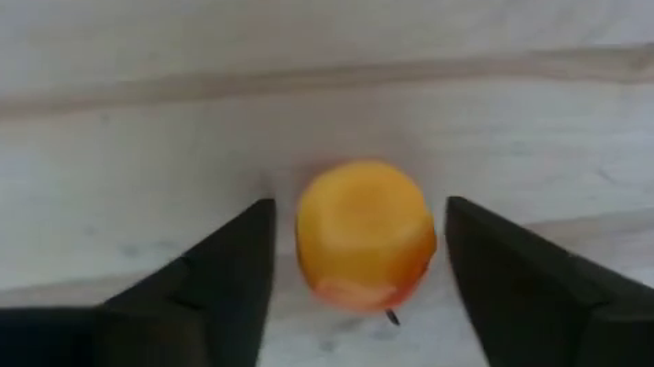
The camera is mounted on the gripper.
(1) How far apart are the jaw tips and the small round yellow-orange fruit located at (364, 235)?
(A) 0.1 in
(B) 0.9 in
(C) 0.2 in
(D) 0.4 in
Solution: B
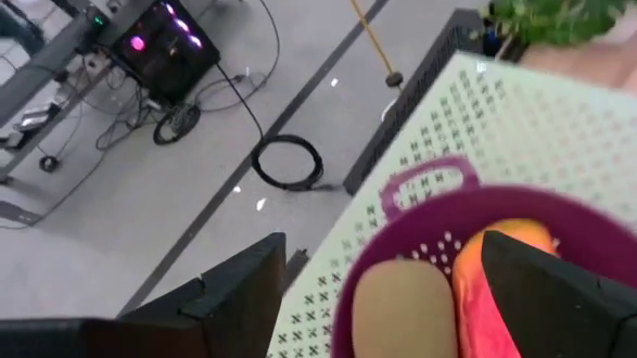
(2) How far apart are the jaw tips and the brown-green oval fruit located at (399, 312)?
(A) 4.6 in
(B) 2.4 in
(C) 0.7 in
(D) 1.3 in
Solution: B
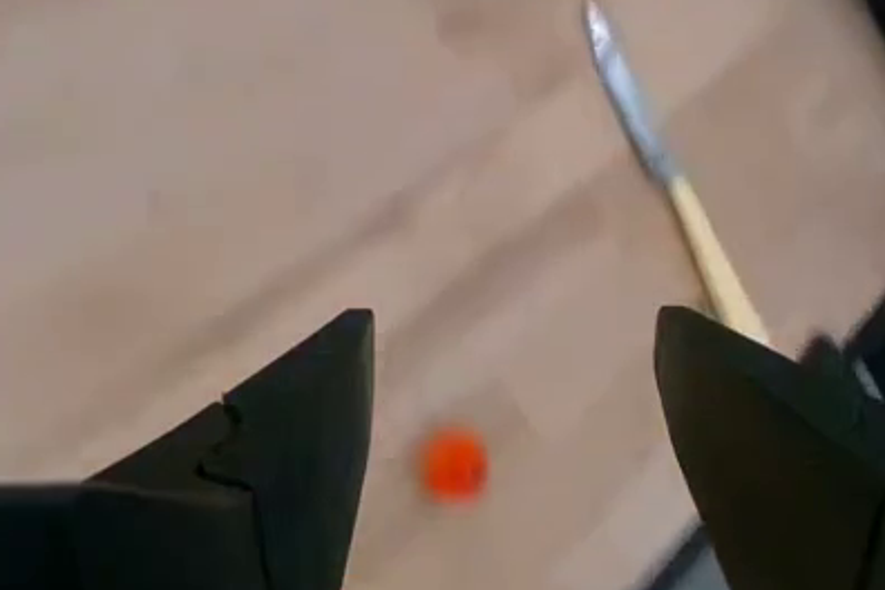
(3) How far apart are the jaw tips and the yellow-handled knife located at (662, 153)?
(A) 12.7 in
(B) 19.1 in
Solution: A
